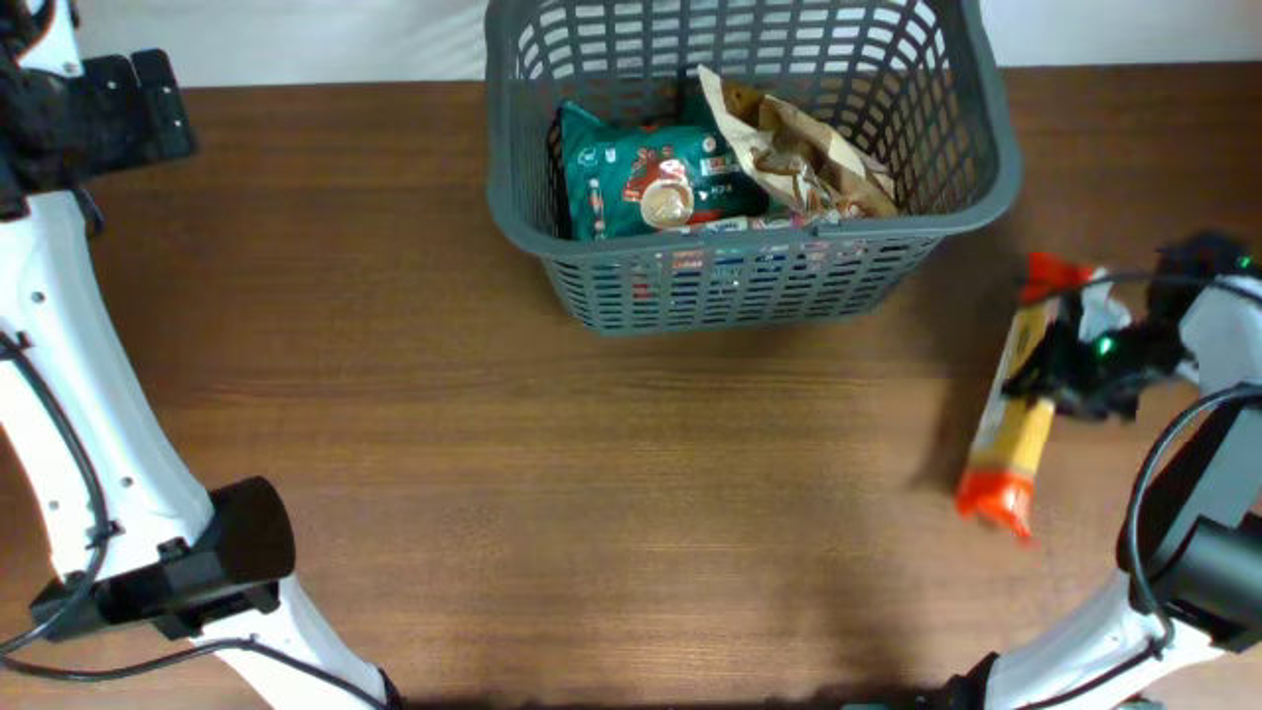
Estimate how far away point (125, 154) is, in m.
0.563
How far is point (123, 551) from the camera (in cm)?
43.3
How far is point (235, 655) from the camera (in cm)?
55.8
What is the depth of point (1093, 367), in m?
0.779
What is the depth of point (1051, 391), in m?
0.801
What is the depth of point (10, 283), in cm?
39.8
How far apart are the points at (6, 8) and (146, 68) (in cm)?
13.1
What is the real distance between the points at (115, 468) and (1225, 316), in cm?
67.7
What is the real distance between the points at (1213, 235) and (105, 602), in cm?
83.1
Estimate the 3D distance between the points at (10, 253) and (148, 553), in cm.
15.1
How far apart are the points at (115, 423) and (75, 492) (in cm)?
3.7
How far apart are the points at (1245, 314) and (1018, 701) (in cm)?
30.6
